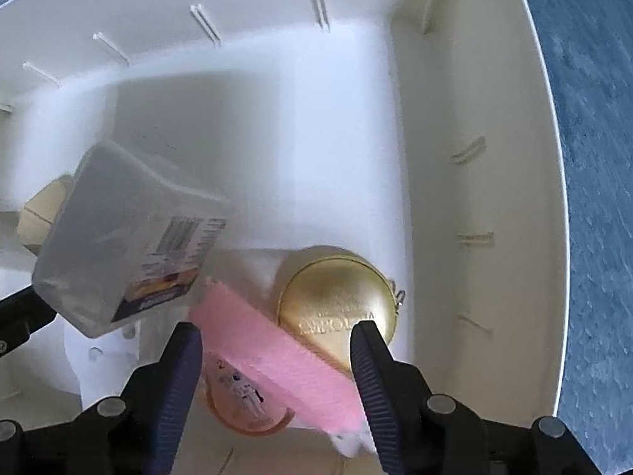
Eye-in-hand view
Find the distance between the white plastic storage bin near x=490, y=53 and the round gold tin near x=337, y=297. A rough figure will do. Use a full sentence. The white plastic storage bin and the round gold tin sit about 11 cm from each other.
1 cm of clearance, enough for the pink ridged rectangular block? No
